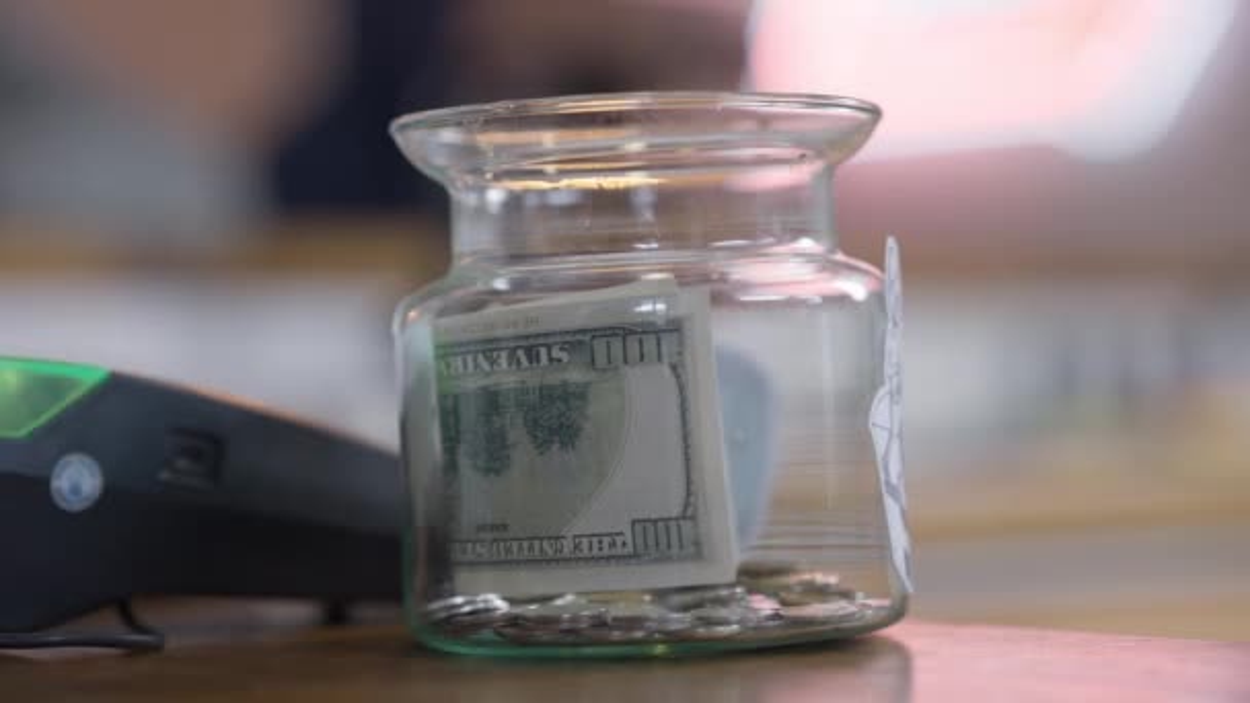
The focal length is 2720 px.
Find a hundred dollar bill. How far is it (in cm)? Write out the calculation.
Pixel: (582, 442)
Edges: (570, 294), (603, 586)
Size in the image = sqrt((603 - 570)^2 + (586 - 294)^2) = 294 px
True size ≈ 6.7 cm
Distance = focal length * true size / size in the image = 2720 * 6.7 / 294 = 62.0 cm
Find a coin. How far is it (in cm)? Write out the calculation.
Pixel: (560, 615)
Edges: (515, 617), (607, 613)
Size in the image = sqrt((607 - 515)^2 + (617 - 613)^2) = 92 px
True size ≈ 2.1 cm
Distance = focal length * true size / size in the image = 2720 * 2.1 / 92 = 62.1 cm
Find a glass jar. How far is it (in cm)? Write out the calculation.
Pixel: (650, 381)
Edges: (630, 97), (667, 652)
Size in the image = sqrt((667 - 630)^2 + (652 - 97)^2) = 556 px
True size ≈ 13.3 cm
Distance = focal length * true size / size in the image = 2720 * 13.3 / 556 = 65.1 cm
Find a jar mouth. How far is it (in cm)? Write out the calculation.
Pixel: (634, 134)
Edges: (395, 138), (876, 122)
Size in the image = sqrt((876 - 395)^2 + (138 - 122)^2) = 481 px
True size ≈ 11.7 cm
Distance = focal length * true size / size in the image = 2720 * 11.7 / 481 = 66.2 cm
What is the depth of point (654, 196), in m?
0.658
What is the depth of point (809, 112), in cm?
66.0
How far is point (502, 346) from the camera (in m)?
0.632
